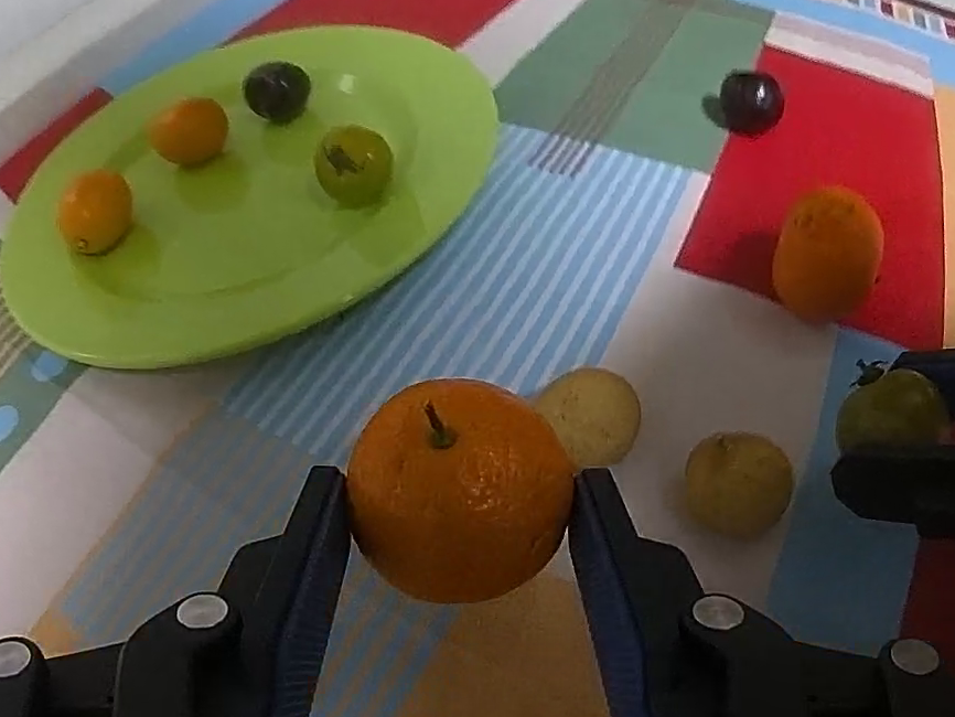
To keep the part of the lime-green plate at x=236, y=254 in view, which half of the photo should you cover, the left or right?
[A] right
[B] left
A
To set a cup down right next to the lime-green plate at x=236, y=254, which side of the image should it go on, left or right?
[A] right
[B] left
B
